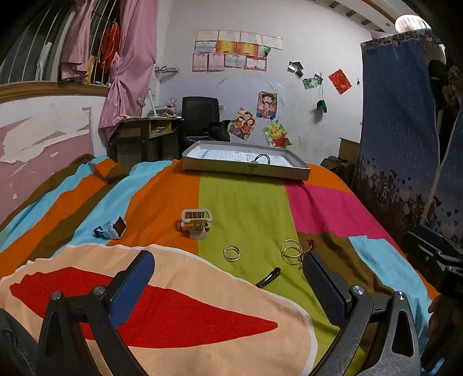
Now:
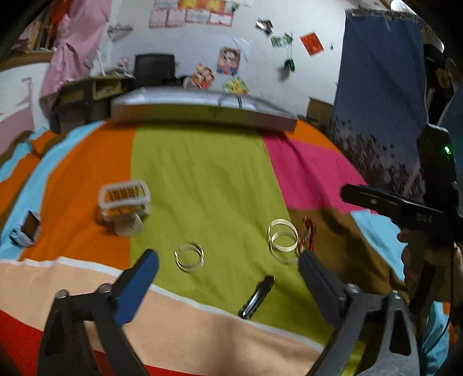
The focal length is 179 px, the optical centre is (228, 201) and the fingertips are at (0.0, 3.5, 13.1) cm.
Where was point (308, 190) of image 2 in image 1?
[313, 221]
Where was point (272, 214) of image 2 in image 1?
[286, 235]
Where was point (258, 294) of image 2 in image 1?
[269, 277]
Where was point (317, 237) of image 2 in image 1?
[316, 251]
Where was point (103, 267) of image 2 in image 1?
[183, 251]
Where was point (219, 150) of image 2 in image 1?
[254, 193]
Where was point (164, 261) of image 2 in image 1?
[216, 253]
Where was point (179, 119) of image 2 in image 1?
[229, 172]
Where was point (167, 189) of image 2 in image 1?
[220, 216]
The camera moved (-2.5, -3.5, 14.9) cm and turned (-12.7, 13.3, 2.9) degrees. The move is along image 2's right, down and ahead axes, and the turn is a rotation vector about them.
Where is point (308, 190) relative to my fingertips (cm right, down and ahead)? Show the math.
Same point in image 1: (313, 221)
Lens distortion: too large to triangulate
Estimated depth ≈ 27.5 cm
Right of the camera ≈ 13.2 cm
Down from the camera ≈ -1.8 cm
From the fingertips = (right, down, depth) − fingertips = (13.2, -1.8, 27.5) − (0.0, 3.5, 13.1) = (13.2, -5.3, 14.4) cm
Would closing now pinch that exact spot? no
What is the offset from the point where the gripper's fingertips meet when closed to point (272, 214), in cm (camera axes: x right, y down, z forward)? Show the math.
Same point in image 1: (286, 235)
Lens distortion: too large to triangulate
Estimated depth ≈ 24.8 cm
Right of the camera = (x − centre x) × depth / focal length = (272 − 228) × 24.8 / 179 = 6.1 cm
Down from the camera = (y − centre y) × depth / focal length = (214 − 201) × 24.8 / 179 = 1.8 cm
From the fingertips = (right, down, depth) − fingertips = (6.1, 1.8, 24.8) − (0.0, 3.5, 13.1) = (6.1, -1.7, 11.7) cm
Would closing now pinch that exact spot? no
